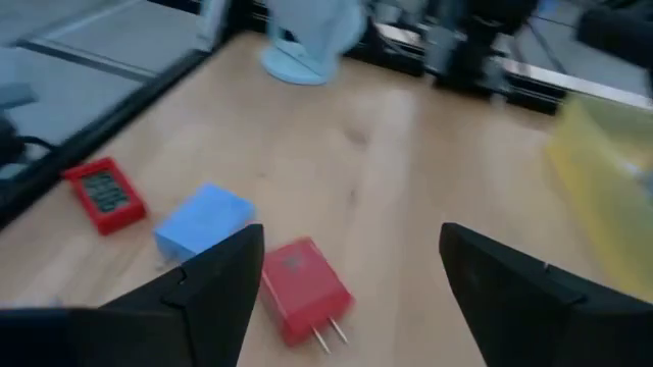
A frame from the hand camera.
Measured along the approach axis, the fingertips are short of the pale blue block at [214, 213] by 0.118m.
Straight-line range from the fingertips to the small red plastic display block at [112, 202]: 0.218m.
To bring the tool in line with the pale blue block at [214, 213], nudge it left.
